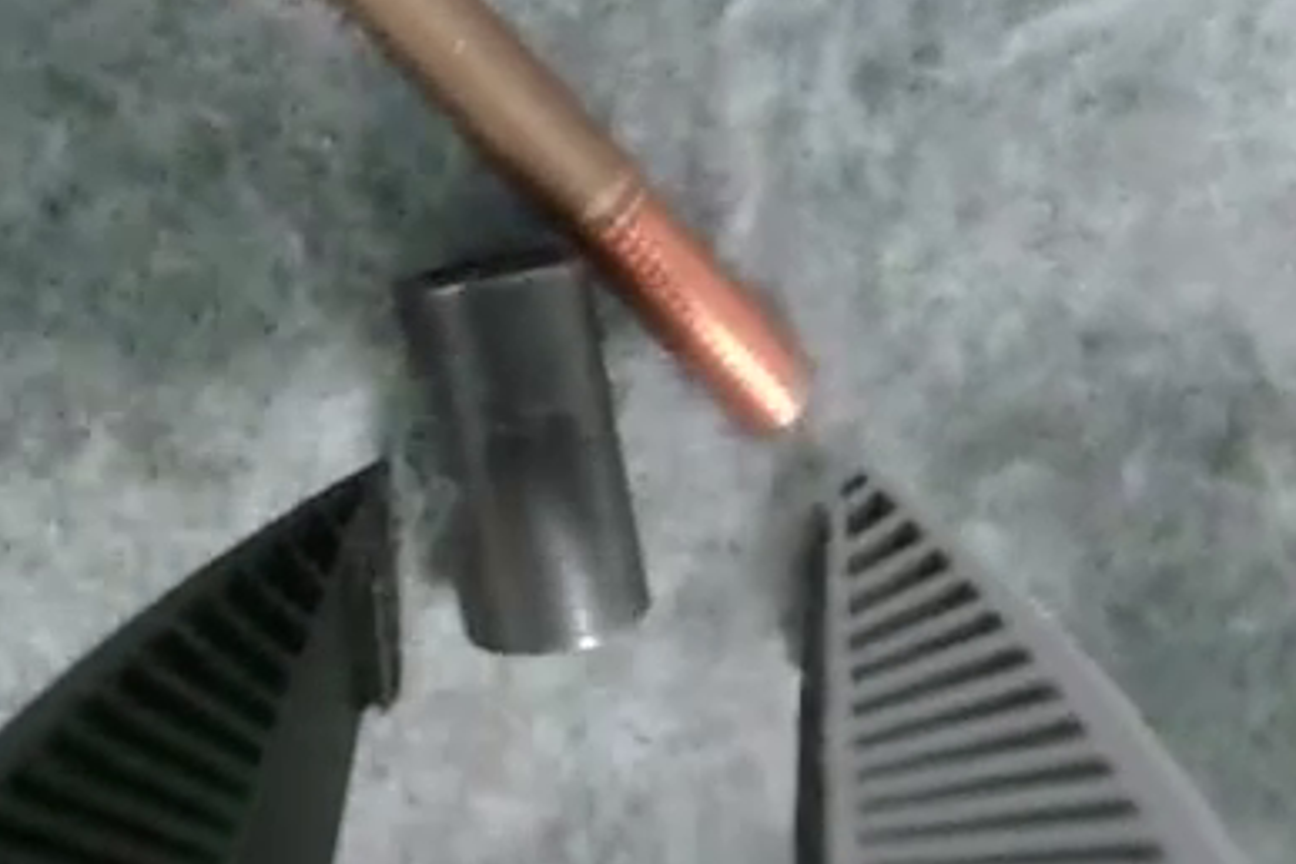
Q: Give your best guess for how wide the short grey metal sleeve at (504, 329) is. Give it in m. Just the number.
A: 0.016
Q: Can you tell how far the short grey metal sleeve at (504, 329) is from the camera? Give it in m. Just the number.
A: 0.133
